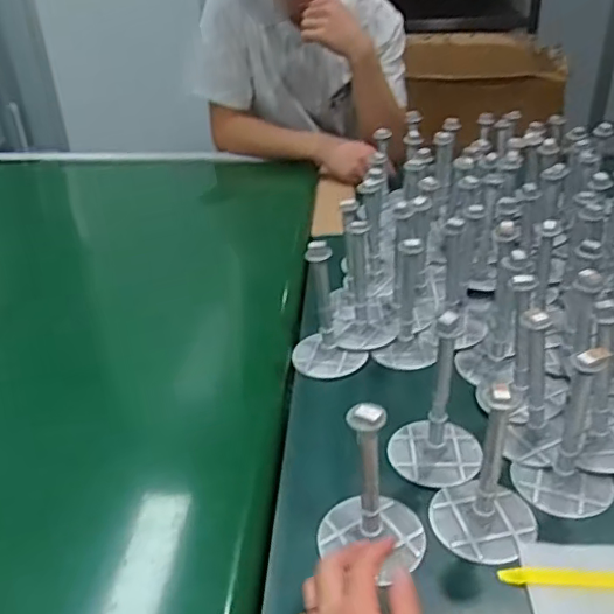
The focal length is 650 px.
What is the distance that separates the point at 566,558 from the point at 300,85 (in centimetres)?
112.1

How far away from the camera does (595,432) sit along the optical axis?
658 mm

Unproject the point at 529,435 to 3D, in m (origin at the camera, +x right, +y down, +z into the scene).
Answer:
(0.233, 0.135, 0.681)

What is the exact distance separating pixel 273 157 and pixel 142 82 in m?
1.426

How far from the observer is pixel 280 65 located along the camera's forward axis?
137.6cm

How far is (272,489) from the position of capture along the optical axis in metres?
0.645

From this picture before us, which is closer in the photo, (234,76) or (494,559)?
(494,559)

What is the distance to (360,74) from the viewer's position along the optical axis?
1.237 meters

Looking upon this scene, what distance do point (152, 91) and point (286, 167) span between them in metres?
1.425

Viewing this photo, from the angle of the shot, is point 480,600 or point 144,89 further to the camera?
point 144,89

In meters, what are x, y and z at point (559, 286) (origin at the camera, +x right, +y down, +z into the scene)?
(0.353, -0.029, 0.910)

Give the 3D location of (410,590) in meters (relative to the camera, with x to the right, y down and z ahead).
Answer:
(0.074, 0.204, 0.469)

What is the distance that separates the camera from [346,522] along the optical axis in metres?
0.593

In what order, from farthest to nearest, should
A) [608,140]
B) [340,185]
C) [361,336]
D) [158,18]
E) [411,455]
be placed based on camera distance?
[158,18] → [340,185] → [608,140] → [361,336] → [411,455]

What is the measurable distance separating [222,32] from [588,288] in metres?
0.967

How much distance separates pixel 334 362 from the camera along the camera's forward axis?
801 millimetres

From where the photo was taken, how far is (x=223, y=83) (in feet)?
4.535

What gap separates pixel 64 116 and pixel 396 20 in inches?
68.28

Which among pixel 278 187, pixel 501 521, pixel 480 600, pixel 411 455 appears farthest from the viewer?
pixel 278 187

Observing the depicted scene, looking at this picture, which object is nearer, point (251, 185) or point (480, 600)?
point (480, 600)

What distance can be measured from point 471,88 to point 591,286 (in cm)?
138.8

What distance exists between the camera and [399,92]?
1.378 metres

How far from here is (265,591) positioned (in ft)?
1.817
